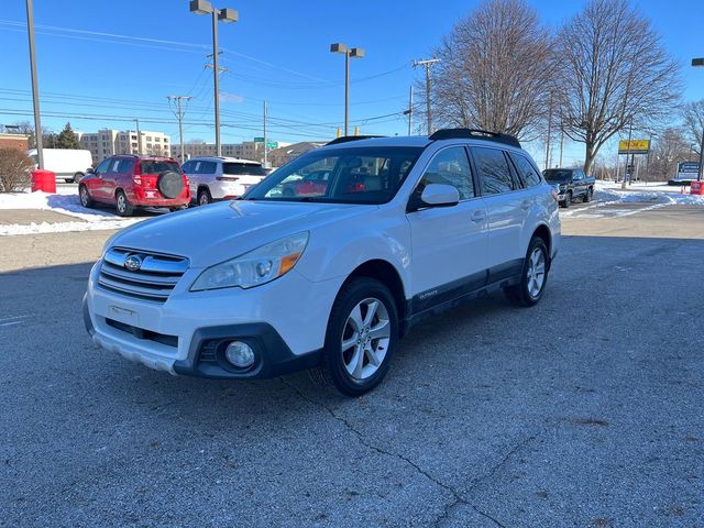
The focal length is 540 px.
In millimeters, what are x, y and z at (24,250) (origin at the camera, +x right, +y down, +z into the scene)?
(-5913, -248, 9836)

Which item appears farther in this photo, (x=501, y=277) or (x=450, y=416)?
(x=501, y=277)

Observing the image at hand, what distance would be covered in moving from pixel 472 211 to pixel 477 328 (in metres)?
1.24

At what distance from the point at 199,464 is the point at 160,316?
2.73 ft

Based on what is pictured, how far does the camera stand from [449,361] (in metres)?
4.37

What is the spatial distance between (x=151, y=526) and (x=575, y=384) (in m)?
2.94

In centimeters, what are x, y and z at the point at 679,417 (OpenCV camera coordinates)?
(205, 96, 340)

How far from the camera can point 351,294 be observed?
3.39 m

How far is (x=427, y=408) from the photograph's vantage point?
351 centimetres

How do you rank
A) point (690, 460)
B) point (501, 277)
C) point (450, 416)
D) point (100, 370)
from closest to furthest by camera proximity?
1. point (690, 460)
2. point (450, 416)
3. point (100, 370)
4. point (501, 277)

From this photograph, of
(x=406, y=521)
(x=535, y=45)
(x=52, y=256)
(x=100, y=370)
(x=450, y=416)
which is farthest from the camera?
(x=535, y=45)

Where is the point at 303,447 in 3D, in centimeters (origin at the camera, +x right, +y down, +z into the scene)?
(-27, 102, 303)

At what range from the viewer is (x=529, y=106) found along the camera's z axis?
30781 mm

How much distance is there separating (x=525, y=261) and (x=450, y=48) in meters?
28.9

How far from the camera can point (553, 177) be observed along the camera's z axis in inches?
1047

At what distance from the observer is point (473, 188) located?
4.87 m

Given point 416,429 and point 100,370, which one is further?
point 100,370

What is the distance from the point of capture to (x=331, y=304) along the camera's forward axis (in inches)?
129

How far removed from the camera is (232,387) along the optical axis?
12.5ft

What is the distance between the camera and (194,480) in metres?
2.70

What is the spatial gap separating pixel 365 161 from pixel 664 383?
280 cm

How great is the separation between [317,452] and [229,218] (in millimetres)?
1615

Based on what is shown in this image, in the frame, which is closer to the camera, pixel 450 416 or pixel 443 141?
pixel 450 416
